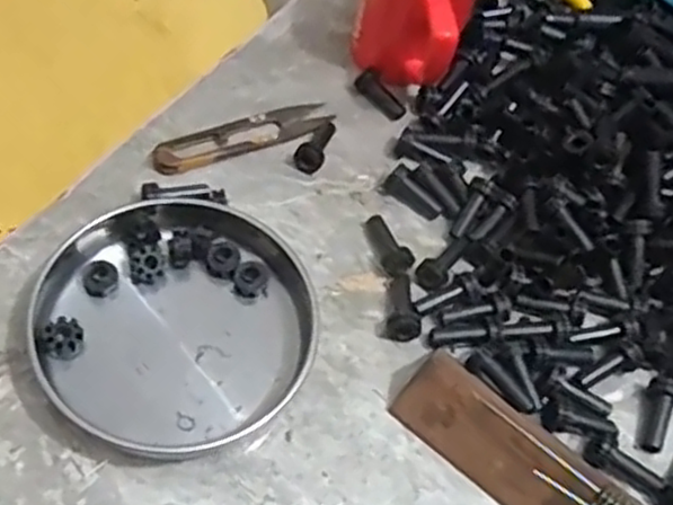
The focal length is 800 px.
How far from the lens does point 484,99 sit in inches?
20.99

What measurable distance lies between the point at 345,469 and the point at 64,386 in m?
0.148

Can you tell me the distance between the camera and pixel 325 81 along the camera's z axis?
55.3 centimetres

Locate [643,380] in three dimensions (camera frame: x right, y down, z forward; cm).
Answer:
(16.8, 7.0, 44.9)

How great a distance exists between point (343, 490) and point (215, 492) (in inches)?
2.44

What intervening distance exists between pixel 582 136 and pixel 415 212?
0.113 metres

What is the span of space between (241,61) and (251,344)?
8.52 inches

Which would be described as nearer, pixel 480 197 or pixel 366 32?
pixel 480 197

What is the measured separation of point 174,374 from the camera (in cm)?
41.4

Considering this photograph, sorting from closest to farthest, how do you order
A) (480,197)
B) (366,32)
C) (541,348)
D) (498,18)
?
1. (541,348)
2. (480,197)
3. (366,32)
4. (498,18)

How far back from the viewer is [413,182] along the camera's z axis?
488mm

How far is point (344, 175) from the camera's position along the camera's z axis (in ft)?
1.627

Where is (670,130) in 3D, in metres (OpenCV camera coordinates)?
(0.201, -0.074, 0.493)

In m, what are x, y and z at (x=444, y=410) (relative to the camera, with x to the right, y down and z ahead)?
(0.054, 0.080, 0.406)

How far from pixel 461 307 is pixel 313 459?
0.120m

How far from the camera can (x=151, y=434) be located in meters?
0.391

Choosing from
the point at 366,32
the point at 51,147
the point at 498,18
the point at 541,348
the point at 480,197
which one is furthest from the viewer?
the point at 51,147

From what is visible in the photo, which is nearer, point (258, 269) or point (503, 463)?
point (503, 463)

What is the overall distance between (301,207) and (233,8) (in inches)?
20.31

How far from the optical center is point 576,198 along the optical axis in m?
0.474

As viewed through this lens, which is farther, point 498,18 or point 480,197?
point 498,18

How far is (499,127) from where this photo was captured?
520mm

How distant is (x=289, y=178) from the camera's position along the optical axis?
49.2 centimetres
